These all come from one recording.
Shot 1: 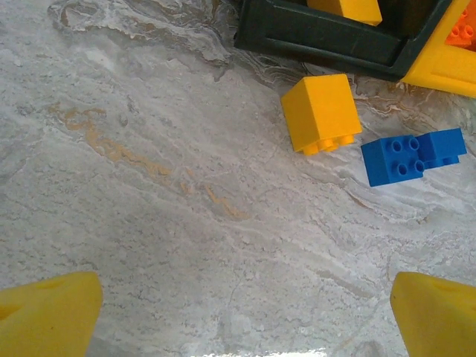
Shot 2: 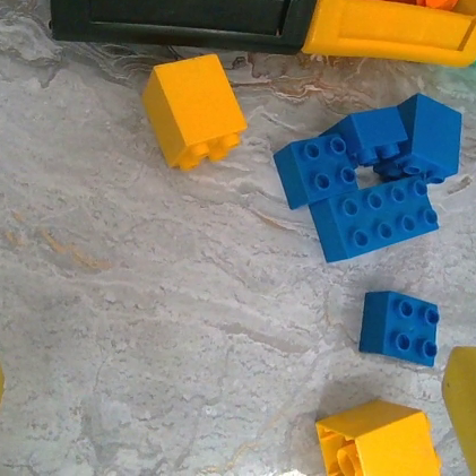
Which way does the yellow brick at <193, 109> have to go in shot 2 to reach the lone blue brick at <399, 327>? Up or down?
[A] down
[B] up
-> [A]
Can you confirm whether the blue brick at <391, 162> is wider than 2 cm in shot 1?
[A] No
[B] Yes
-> [B]
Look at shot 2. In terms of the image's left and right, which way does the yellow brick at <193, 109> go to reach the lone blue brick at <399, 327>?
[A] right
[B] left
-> [A]
